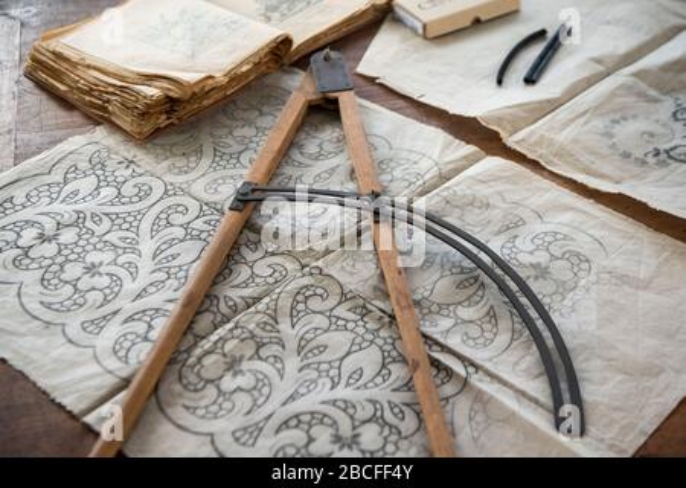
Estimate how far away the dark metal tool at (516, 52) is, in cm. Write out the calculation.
Edges: (545, 28), (496, 82)
True span parallel to the image plane ≈ 9.8 cm
Span in pixels = √((545 - 496)² + (82 - 28)²) = 73 px
Focal length ≈ 740 px
Depth = focal length × true span / span in pixels = 740 × 9.8 / 73 = 99.3 cm
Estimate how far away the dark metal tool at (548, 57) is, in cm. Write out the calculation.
Edges: (568, 26), (525, 84)
True span parallel to the image plane ≈ 9.4 cm
Span in pixels = √((568 - 525)² + (84 - 26)²) = 72 px
Depth = focal length × true span / span in pixels = 740 × 9.4 / 72 = 96.6 cm
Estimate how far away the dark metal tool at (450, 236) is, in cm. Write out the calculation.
Edges: (238, 185), (584, 421)
True span parallel to the image plane ≈ 39.9 cm
Span in pixels = √((584 - 238)² + (421 - 185)²) = 419 px
Depth = focal length × true span / span in pixels = 740 × 39.9 / 419 = 70.5 cm
